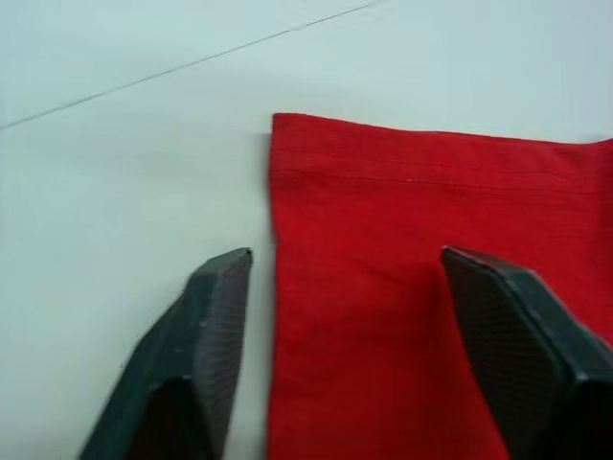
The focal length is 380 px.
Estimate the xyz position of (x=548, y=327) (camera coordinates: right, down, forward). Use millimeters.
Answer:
(39, 16, 60)

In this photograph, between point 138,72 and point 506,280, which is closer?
point 506,280

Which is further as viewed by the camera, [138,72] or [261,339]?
[138,72]

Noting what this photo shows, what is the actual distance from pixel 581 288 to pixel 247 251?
0.315 feet

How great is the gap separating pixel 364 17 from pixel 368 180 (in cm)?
8.2

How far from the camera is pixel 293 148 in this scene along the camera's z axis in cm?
11.8

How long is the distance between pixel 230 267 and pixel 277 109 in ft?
0.219

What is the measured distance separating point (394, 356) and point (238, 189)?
0.063 m

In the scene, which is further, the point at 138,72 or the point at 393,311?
the point at 138,72

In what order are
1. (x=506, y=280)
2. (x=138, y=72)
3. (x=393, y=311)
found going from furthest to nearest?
(x=138, y=72)
(x=393, y=311)
(x=506, y=280)

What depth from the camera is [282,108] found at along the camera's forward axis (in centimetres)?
12.5

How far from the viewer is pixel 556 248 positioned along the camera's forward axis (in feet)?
0.372

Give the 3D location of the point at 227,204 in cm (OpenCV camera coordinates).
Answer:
(-2.3, -0.7, 10.9)

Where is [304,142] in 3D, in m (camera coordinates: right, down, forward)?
(-0.001, -0.027, 0.118)

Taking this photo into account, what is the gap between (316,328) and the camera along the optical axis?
0.307ft

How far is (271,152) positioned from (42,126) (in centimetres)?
7.9

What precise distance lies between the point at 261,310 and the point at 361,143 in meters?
0.060

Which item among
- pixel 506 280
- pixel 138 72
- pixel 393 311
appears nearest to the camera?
pixel 506 280

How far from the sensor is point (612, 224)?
11.9 cm

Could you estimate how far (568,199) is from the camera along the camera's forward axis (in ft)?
0.399

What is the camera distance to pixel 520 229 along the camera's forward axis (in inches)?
4.53

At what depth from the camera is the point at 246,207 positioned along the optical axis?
108 millimetres

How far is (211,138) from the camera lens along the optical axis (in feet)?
0.395
